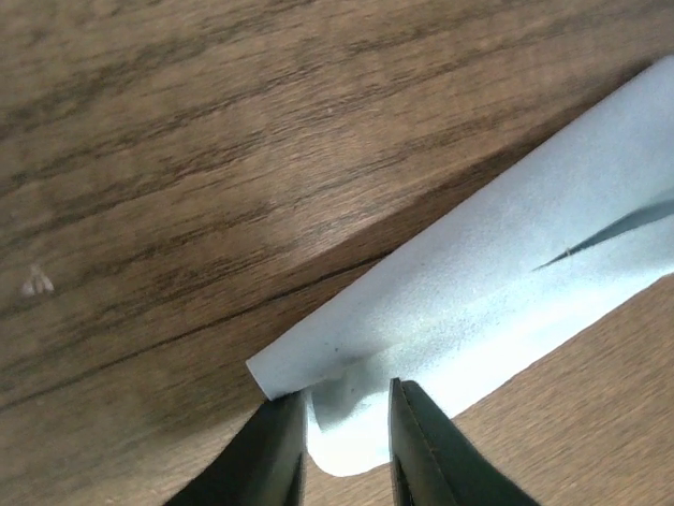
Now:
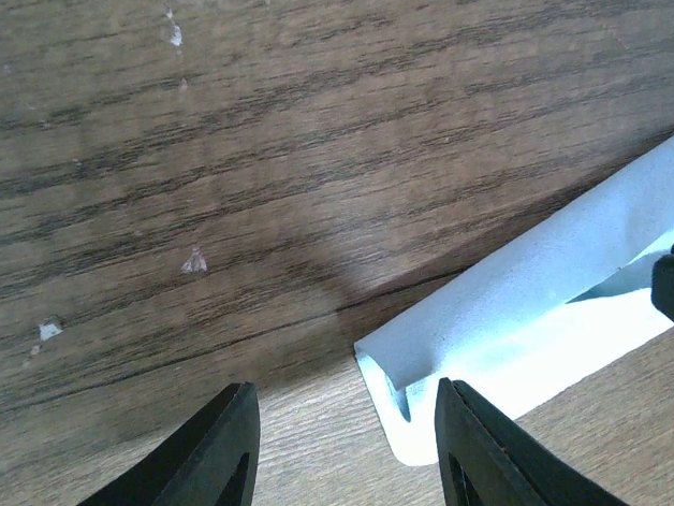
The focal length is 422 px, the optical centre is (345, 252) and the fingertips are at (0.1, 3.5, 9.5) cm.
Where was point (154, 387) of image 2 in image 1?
[13, 428]
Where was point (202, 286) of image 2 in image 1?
[51, 309]
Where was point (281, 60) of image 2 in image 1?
[101, 34]
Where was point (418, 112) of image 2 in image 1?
[288, 82]
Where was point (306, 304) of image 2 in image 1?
[185, 316]
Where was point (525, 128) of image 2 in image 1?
[427, 89]
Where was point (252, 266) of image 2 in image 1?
[110, 281]
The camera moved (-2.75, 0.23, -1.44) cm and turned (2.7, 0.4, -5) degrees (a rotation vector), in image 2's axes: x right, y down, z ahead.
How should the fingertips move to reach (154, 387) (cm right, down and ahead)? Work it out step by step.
In image 1: (13, 428)
Lens distortion: small
Corrected for the turn = (13, 428) rotated by (-2.7, -0.4, 5) degrees = (-14, 422)
Disparity in x = -14 - 154 = -168 px
Pixels from centre = -14 - 345 = -359 px
Depth = (focal length × move right - pixels from centre × move ahead) / disparity = (422 × (-2.75) - (-359) × (-1.44)) / (-168) = (-1160.5 - 516.96) / (-168) = -1677.46 / (-168) = 10.0 cm
Right of the camera = (x - centre x) × depth / focal length = (154 - 345) × 10.0 / 422 = -4.5 cm
Down from the camera = (y - centre y) × depth / focal length = (387 - 252) × 10.0 / 422 = 3.2 cm
Offset = (right, down, depth) - fingertips = (-4.5, 3.2, 10.0) - (0.1, 3.5, 9.5) = (-4.6, -0.3, 0.5) cm
Would closing now pinch that exact spot? maybe
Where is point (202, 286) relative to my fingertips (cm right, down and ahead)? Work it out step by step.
In image 1: (51, 309)
Lens distortion: small
Corrected for the turn = (51, 309) rotated by (-2.7, -0.4, 5) degrees = (40, 303)
Disparity in x = 40 - 202 = -162 px
Pixels from centre = 40 - 345 = -305 px
Depth = (focal length × move right - pixels from centre × move ahead) / disparity = (422 × (-2.75) - (-305) × (-1.44)) / (-162) = (-1160.5 - 439.2) / (-162) = -1599.7 / (-162) = 9.9 cm
Right of the camera = (x - centre x) × depth / focal length = (202 - 345) × 9.9 / 422 = -3.4 cm
Down from the camera = (y - centre y) × depth / focal length = (286 - 252) × 9.9 / 422 = 0.8 cm
Offset = (right, down, depth) - fingertips = (-3.4, 0.8, 9.9) - (0.1, 3.5, 9.5) = (-3.5, -2.7, 0.4) cm
Would closing now pinch that exact spot? no
